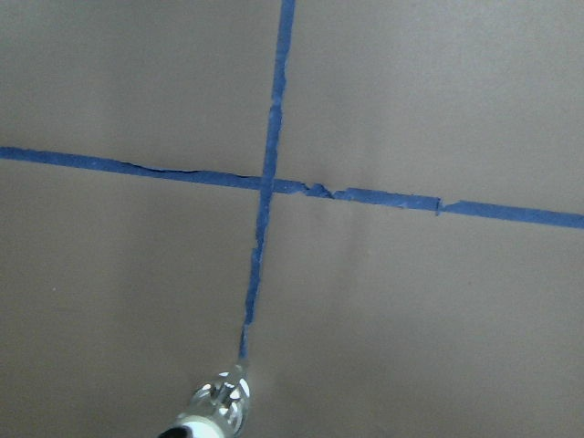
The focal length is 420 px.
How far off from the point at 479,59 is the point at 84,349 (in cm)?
36.7

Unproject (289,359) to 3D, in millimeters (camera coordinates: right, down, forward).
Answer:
(-3, 107, 316)

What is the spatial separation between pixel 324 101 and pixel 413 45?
75mm

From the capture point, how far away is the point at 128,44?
0.321m

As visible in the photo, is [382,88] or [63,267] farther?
[63,267]

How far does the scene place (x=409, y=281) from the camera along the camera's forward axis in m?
0.308

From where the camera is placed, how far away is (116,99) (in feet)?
1.060

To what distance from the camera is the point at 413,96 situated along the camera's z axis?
30.4 centimetres

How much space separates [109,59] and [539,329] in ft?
1.233

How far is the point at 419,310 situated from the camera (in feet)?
1.009

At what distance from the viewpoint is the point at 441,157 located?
304 millimetres

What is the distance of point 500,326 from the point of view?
0.994 ft

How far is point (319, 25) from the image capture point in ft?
1.012

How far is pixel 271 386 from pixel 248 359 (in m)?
0.026

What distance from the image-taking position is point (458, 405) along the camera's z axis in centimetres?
30.7

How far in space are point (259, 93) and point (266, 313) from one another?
0.539 feet

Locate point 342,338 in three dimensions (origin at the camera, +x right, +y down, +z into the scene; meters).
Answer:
(0.037, 0.090, 0.312)

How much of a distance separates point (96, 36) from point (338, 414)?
340mm

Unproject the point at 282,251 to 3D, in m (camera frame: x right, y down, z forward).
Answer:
(-0.008, 0.025, 0.315)
